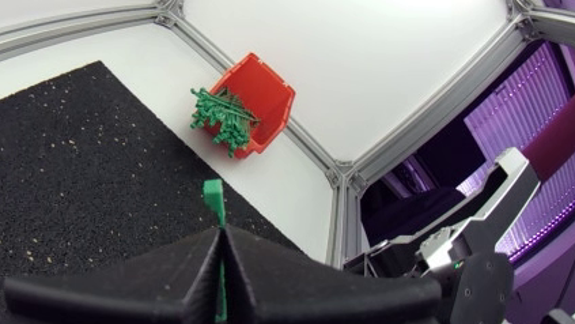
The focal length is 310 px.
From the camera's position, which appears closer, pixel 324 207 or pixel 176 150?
pixel 176 150

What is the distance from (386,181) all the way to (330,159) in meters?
0.631

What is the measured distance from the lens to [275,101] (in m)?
0.714

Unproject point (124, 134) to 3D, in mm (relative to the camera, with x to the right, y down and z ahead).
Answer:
(-237, -41, 405)

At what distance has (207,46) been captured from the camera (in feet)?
2.521

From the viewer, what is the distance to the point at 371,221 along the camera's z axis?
114.8cm

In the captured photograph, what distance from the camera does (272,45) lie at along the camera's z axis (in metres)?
0.778

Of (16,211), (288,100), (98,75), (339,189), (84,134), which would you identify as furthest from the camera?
(339,189)

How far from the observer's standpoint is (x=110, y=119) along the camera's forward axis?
1.309 feet

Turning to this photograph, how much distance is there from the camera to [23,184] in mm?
243

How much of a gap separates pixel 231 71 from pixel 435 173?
1806 mm

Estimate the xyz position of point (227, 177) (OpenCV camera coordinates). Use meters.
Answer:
(-0.107, 0.028, 0.548)

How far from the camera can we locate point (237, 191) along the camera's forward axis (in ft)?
1.800

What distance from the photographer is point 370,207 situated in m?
1.206

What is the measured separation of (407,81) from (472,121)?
7.029 ft

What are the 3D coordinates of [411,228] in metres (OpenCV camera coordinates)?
(0.463, 0.238, 1.056)

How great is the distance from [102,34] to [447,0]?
32.83 inches

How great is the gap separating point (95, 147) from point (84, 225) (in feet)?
0.387

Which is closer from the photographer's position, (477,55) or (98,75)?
(98,75)

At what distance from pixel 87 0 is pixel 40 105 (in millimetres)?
288

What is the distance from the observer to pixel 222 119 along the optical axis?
459mm

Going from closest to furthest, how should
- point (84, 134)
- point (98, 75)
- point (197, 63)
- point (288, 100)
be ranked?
point (84, 134) < point (98, 75) < point (288, 100) < point (197, 63)
